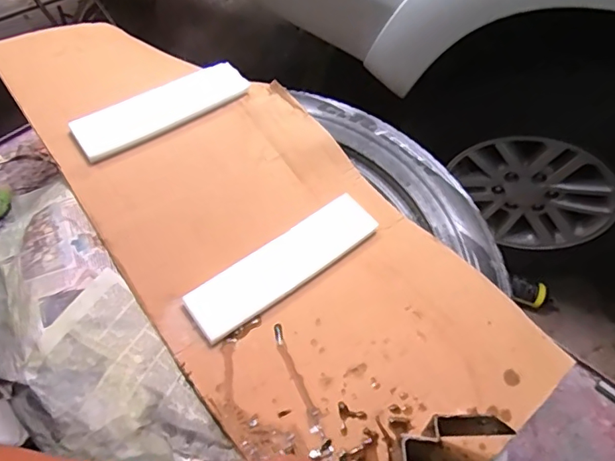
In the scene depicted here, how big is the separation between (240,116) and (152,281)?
30.8 cm

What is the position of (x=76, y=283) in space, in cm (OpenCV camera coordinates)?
(-28.8, 6.7, 59.1)

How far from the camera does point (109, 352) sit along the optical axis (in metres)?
0.561

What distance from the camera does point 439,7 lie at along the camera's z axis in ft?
3.701

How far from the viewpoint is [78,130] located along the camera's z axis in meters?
0.680

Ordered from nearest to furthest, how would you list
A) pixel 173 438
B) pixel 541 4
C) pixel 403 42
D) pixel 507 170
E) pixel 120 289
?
pixel 173 438 < pixel 120 289 < pixel 541 4 < pixel 403 42 < pixel 507 170

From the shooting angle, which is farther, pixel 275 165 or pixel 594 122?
pixel 594 122

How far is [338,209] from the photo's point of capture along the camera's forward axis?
736 millimetres

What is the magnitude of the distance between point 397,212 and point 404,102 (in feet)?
2.367

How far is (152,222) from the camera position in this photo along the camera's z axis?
0.675 metres

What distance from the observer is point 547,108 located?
1.276 meters

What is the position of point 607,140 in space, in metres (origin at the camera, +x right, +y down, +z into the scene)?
(0.739, -0.229, 1.296)

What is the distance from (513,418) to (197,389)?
1.178 ft

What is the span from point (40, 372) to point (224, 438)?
0.214m

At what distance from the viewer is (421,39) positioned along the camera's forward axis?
1.213 meters

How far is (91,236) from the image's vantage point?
634 millimetres

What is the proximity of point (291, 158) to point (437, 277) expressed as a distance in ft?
0.909

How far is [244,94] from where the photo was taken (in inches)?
31.21

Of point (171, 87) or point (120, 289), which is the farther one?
point (171, 87)

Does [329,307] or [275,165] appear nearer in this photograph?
[329,307]

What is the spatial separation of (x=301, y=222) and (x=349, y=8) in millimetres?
1214

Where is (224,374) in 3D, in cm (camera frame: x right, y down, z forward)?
(-10.1, 17.1, 59.5)

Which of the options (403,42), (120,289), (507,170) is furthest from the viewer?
(507,170)
